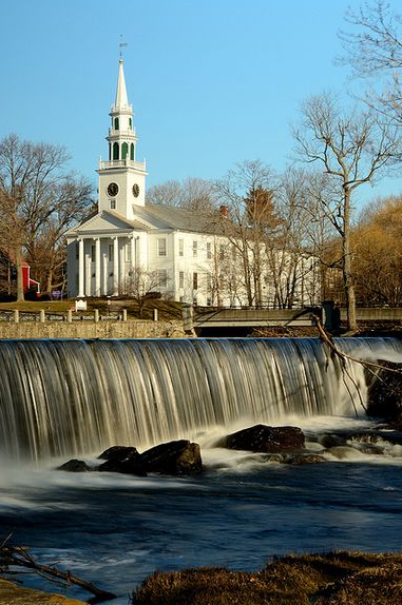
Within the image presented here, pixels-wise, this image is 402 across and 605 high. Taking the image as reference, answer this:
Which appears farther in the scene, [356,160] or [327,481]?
[356,160]

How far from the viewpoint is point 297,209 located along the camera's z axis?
65.3 metres

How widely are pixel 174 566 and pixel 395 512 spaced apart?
5178mm

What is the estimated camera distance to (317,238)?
218ft

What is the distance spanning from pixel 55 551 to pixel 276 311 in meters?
38.7

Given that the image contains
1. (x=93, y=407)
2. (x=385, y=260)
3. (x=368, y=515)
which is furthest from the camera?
(x=385, y=260)

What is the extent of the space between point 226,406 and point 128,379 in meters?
3.48

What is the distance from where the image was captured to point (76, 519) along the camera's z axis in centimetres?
1368

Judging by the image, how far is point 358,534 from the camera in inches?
497

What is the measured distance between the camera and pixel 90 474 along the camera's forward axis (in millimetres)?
17857

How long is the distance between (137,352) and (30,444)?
5.04 meters

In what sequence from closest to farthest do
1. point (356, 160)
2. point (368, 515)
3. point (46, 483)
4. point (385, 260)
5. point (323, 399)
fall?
point (368, 515)
point (46, 483)
point (323, 399)
point (356, 160)
point (385, 260)

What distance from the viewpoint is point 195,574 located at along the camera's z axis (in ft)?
30.1

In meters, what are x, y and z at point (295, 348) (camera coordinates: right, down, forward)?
(2.88, 1.39, 28.72)

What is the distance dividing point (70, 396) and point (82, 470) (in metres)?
2.90

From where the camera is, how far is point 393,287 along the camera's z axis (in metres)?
68.9

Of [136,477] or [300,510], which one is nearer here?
[300,510]

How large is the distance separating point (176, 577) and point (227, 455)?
466 inches

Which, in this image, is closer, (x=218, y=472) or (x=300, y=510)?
(x=300, y=510)

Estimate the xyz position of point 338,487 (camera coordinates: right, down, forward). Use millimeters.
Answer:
(2477, 3344, 17046)

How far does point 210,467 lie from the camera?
19.3 m

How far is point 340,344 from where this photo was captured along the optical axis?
3227 cm

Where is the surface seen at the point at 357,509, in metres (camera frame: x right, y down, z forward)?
(2.46, 3.26, 14.84)
